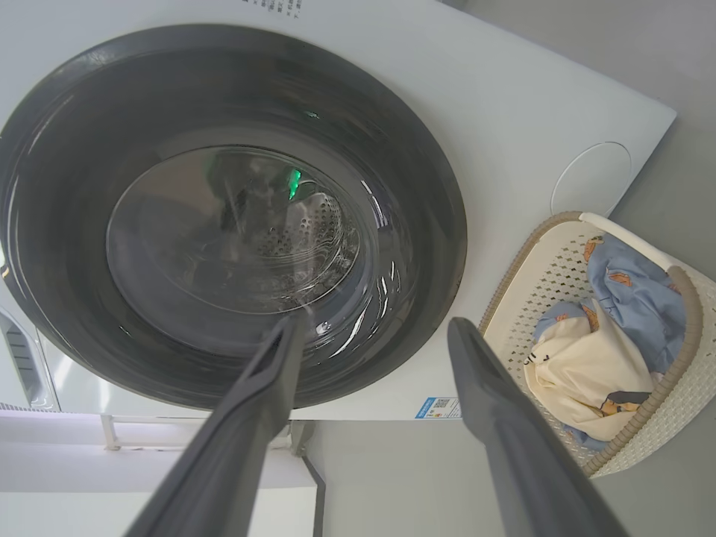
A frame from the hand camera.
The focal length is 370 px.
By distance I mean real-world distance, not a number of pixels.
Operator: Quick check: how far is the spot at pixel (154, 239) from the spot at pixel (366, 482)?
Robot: About 112.2 cm apart.
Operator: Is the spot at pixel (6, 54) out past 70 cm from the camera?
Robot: no
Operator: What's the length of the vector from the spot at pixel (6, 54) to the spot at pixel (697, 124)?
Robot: Roughly 70.1 cm.
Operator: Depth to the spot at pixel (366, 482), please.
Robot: About 119.6 cm from the camera.
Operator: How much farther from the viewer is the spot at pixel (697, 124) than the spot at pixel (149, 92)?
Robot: 13.7 cm more distance.
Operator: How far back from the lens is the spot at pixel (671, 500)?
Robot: Its depth is about 37.5 cm.
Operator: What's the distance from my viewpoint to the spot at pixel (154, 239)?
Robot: It's 41.6 cm away.
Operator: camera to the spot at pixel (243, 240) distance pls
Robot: Maybe 45.7 cm.
